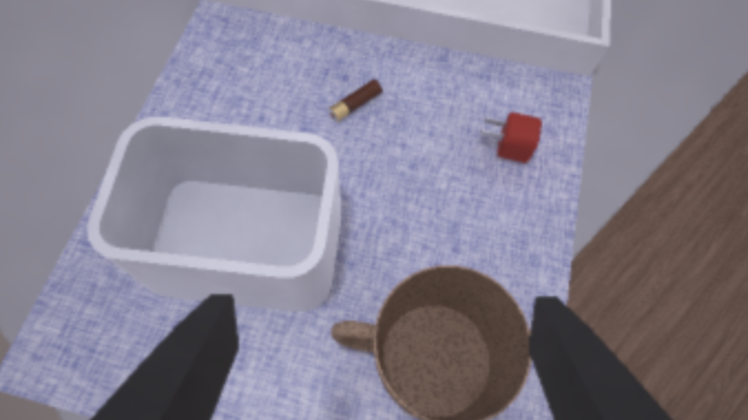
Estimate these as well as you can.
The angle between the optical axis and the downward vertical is 24°.
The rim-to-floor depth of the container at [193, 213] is 80 mm.
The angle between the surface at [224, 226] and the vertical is 90°.
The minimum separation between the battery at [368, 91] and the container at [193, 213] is 66 mm.
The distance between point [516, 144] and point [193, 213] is 259 mm.
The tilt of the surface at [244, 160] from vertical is 0°.
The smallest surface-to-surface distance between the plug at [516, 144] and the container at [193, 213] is 128 mm.
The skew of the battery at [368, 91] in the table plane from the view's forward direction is 46°.
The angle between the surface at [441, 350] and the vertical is 90°.
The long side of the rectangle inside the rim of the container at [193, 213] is 129 mm.
